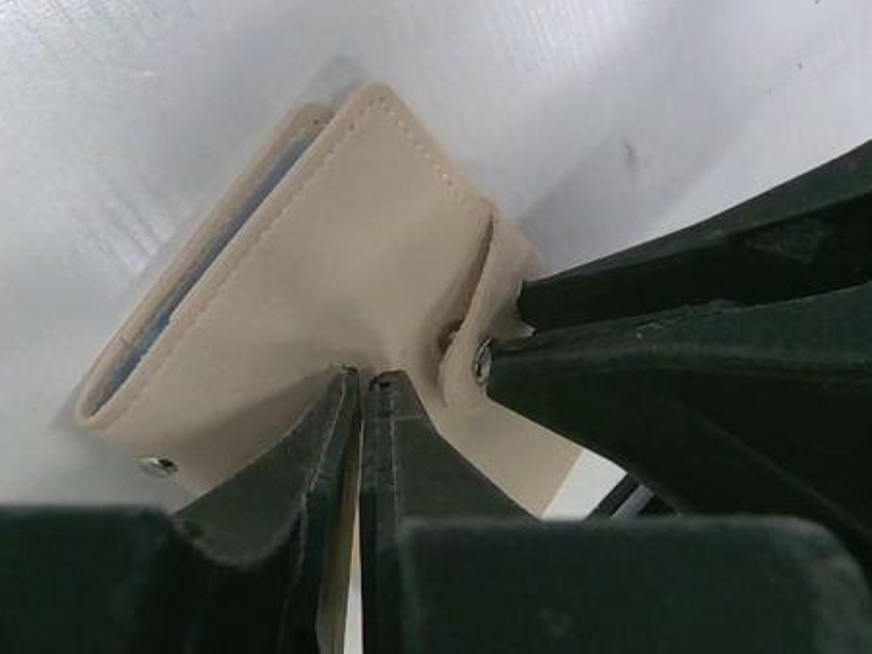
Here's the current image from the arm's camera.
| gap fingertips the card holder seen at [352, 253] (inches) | 1 |
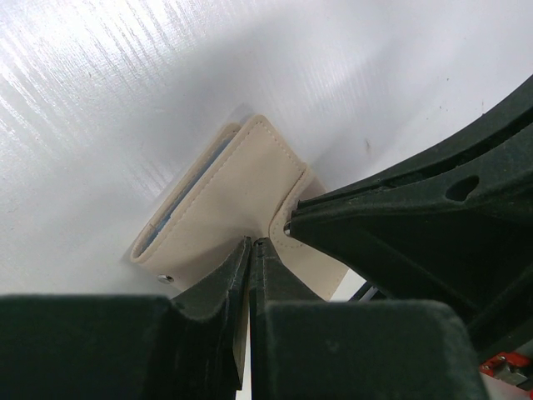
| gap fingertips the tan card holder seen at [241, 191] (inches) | 1 |
